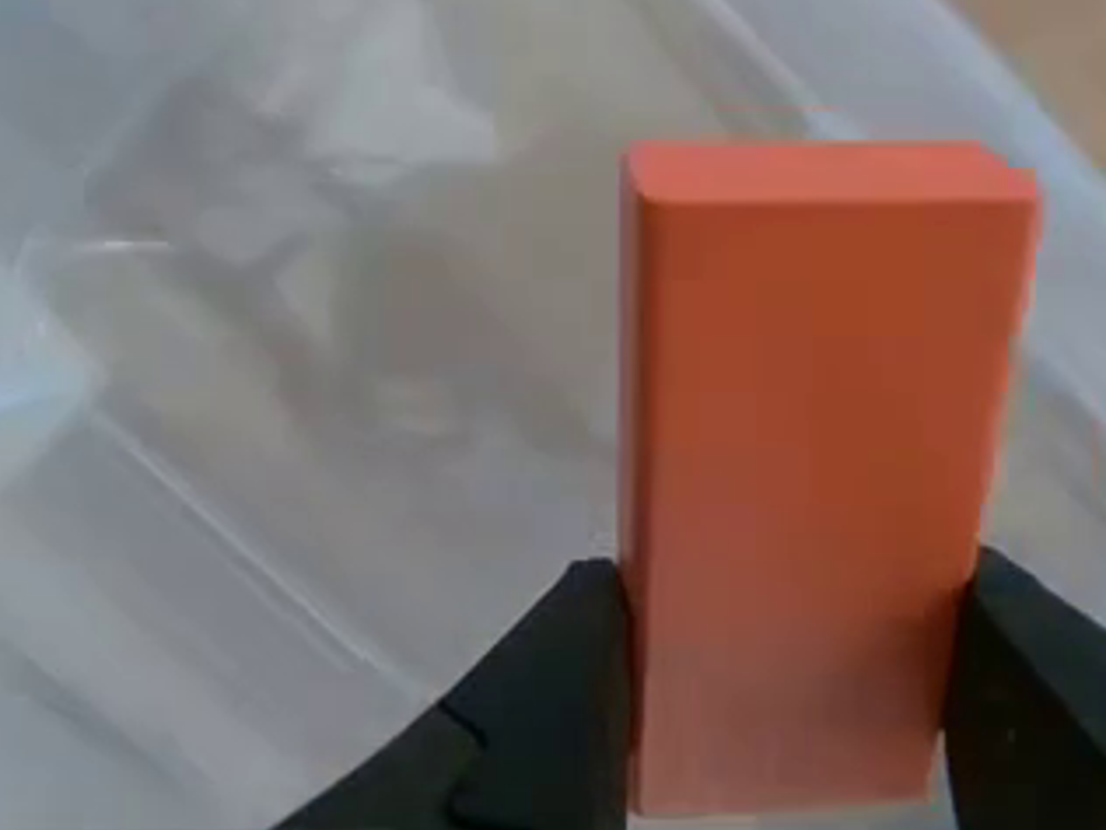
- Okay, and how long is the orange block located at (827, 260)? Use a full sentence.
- The length of the orange block located at (827, 260) is about 5.9 centimeters.
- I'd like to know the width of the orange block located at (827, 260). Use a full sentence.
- The true width of the orange block located at (827, 260) is 3.0 centimeters.
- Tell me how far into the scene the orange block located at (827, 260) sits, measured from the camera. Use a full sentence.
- In camera coordinates, the orange block located at (827, 260) has a depth of 8.3 centimeters.
